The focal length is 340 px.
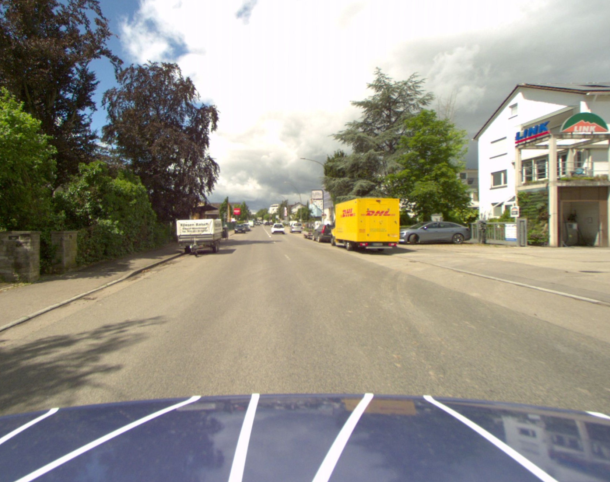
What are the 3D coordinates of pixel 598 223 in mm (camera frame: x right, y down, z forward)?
(16962, -1087, 22681)

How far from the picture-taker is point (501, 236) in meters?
24.6

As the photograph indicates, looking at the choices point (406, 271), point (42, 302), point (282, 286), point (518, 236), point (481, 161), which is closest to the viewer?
point (42, 302)

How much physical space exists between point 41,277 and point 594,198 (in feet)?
93.3

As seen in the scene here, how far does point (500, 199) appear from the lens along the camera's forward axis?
32.0 metres

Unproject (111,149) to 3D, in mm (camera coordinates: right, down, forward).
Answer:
(-17106, -7973, 26881)

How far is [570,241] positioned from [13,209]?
1138 inches

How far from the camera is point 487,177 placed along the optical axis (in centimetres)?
3347

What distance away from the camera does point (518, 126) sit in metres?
29.7

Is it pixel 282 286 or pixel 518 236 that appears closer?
pixel 282 286

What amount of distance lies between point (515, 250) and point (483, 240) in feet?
10.5

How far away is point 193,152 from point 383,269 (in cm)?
1735

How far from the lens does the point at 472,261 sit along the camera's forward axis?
15.4m

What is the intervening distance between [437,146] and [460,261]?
1261 cm

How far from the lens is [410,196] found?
24751 mm

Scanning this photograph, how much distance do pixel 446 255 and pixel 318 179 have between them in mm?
13939

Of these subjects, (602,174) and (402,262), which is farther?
(602,174)

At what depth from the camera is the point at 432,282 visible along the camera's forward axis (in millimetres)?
10256

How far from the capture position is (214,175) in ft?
77.5

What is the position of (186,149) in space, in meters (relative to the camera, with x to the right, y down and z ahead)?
(-7.98, -6.06, 21.09)

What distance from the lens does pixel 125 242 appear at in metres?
14.1

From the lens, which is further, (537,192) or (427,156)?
(427,156)

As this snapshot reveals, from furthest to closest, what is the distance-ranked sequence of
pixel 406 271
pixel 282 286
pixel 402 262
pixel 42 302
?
pixel 402 262 → pixel 406 271 → pixel 282 286 → pixel 42 302
